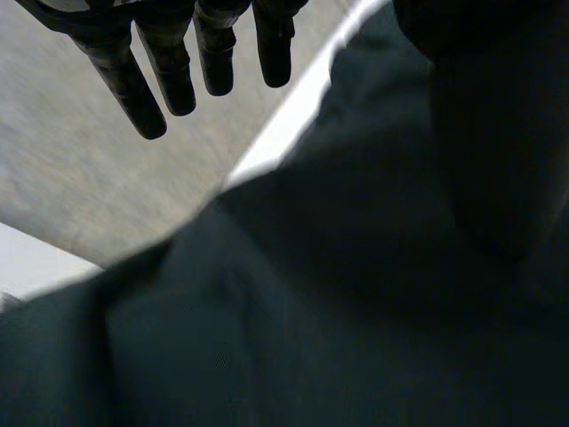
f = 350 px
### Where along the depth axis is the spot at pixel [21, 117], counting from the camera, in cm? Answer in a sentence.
The depth of the spot at pixel [21, 117] is 45.3 cm.

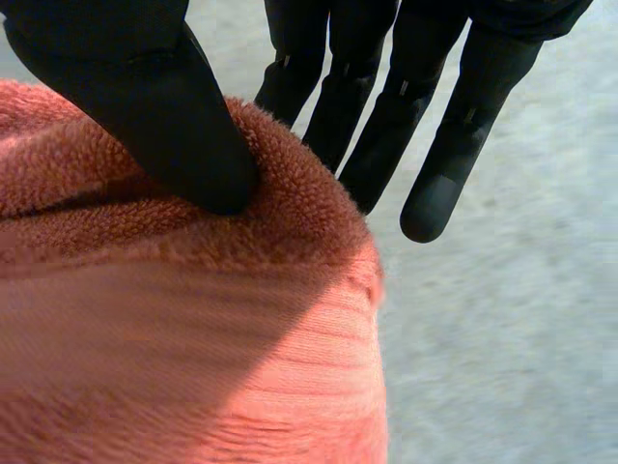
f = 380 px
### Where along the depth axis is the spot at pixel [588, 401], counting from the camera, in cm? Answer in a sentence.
The depth of the spot at pixel [588, 401] is 51.8 cm.

